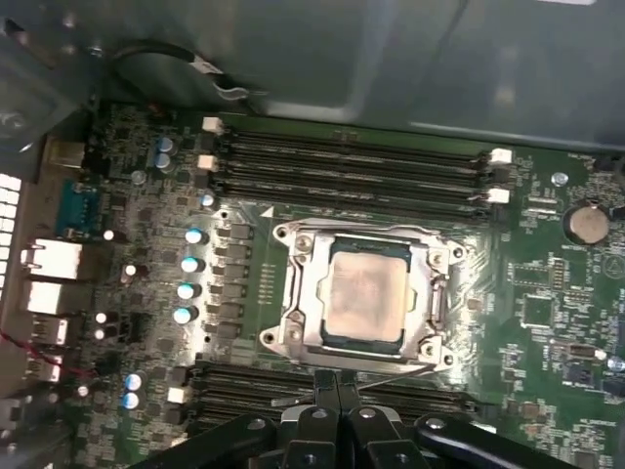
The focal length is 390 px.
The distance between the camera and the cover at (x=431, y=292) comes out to 8 inches.
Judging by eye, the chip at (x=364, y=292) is 8 inches from the camera.
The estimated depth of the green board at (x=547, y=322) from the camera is 8 inches.
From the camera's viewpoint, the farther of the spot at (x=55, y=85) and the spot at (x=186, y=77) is the spot at (x=186, y=77).
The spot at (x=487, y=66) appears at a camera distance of 6 inches.
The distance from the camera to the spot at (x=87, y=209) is 8 inches.
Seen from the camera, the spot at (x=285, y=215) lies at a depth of 8 inches.
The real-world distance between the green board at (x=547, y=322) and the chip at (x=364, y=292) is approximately 4 inches.
